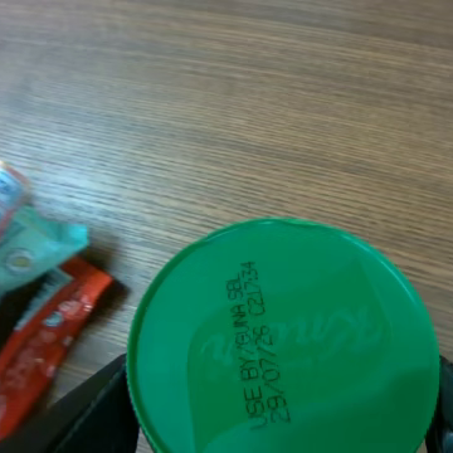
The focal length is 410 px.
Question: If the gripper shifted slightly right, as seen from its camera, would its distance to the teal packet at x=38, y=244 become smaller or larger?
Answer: Larger

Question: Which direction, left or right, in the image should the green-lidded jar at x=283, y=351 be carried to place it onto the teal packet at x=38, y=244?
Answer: Left

